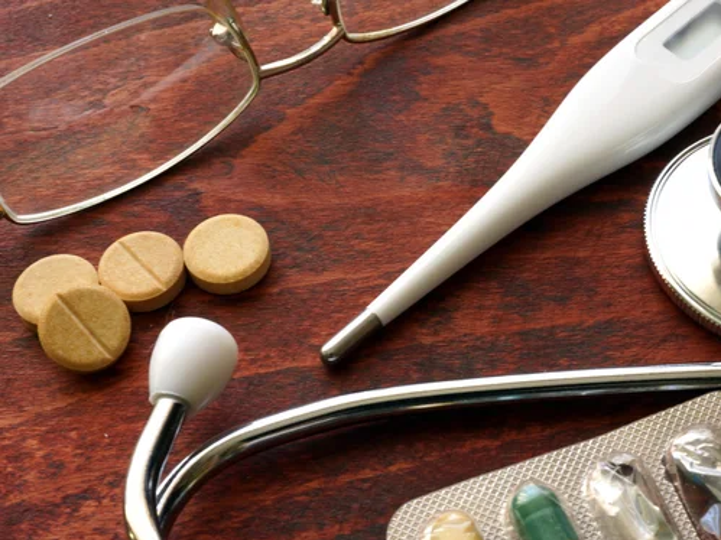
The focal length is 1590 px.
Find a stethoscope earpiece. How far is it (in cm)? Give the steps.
Location: (191, 363)
Opposite edges: (155, 403), (218, 325)
Span in pixels = sqrt((218 - 155)^2 + (403 - 325)^2) = 100 px
Physical span: about 1.3 cm
Distance from the camera = focal length * physical span / span in pixels = 1590 * 1.3 / 100 = 20.7 cm
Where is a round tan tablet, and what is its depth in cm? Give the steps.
Location: (85, 328)
Opposite edges: (39, 338), (129, 319)
Span in pixels = sqrt((129 - 39)^2 + (338 - 319)^2) = 92 px
Physical span: about 1.2 cm
Distance from the camera = focal length * physical span / span in pixels = 1590 * 1.2 / 92 = 20.7 cm
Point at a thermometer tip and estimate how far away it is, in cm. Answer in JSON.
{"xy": [350, 338], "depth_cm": 21.2}
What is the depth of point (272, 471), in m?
0.207
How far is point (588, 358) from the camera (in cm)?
21.4
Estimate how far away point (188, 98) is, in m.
0.240
